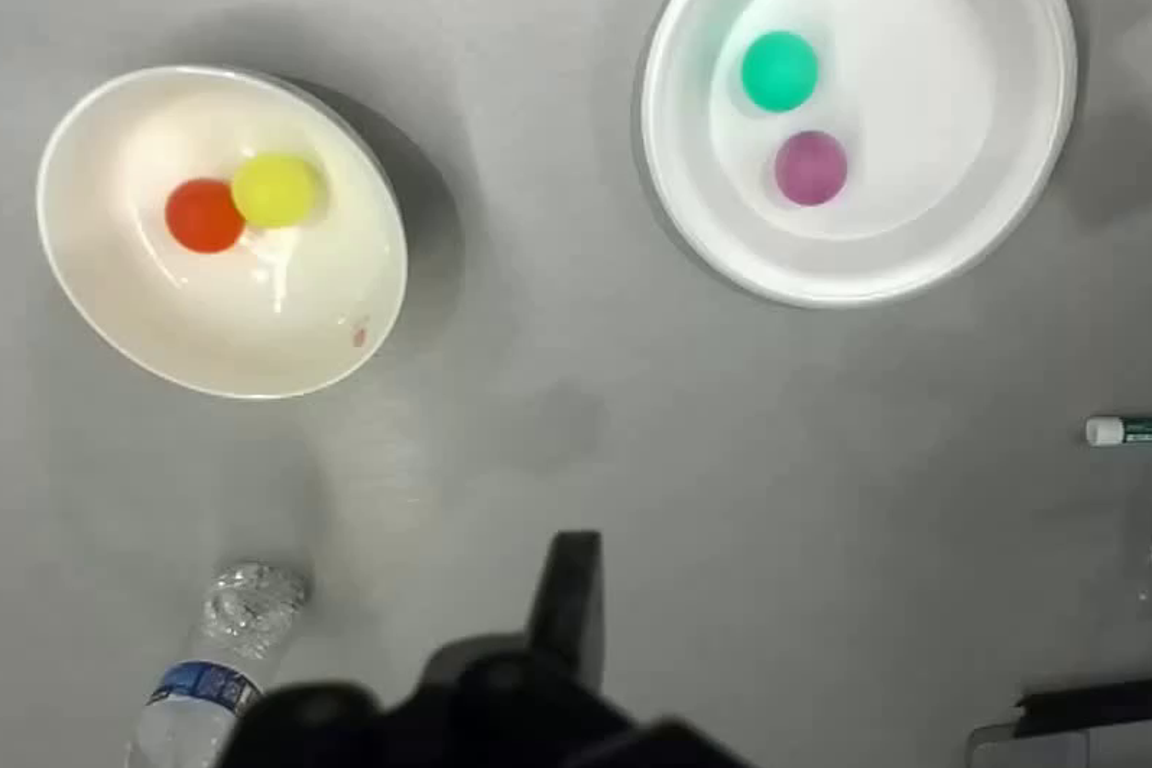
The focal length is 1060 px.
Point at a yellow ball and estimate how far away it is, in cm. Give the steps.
Position in the image: (276, 190)
Edges: (233, 197), (324, 182)
Apparent span = sqrt((324 - 233)^2 + (197 - 182)^2) = 92 px
Actual span ≈ 4.5 cm
Depth = focal length * actual span / apparent span = 1060 * 4.5 / 92 = 51.8 cm
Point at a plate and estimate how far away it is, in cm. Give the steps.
Position in the image: (927, 125)
Edges: (638, 108), (1074, 108)
Apparent span = 1074 - 638 = 436 px
Actual span ≈ 22.7 cm
Depth = focal length * actual span / apparent span = 1060 * 22.7 / 436 = 55.2 cm
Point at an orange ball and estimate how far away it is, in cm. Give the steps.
Position in the image: (204, 214)
Edges: (190, 181), (213, 251)
Apparent span = sqrt((213 - 190)^2 + (251 - 181)^2) = 74 px
Actual span ≈ 3.7 cm
Depth = focal length * actual span / apparent span = 1060 * 3.7 / 74 = 53.0 cm
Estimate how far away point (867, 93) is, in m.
0.567
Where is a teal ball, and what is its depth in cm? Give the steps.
Position in the image: (779, 70)
Edges: (779, 31), (779, 113)
Apparent span = 113 - 31 = 82 px
Actual span ≈ 3.9 cm
Depth = focal length * actual span / apparent span = 1060 * 3.9 / 82 = 50.4 cm
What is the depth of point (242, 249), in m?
0.581
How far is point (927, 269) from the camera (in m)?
0.600
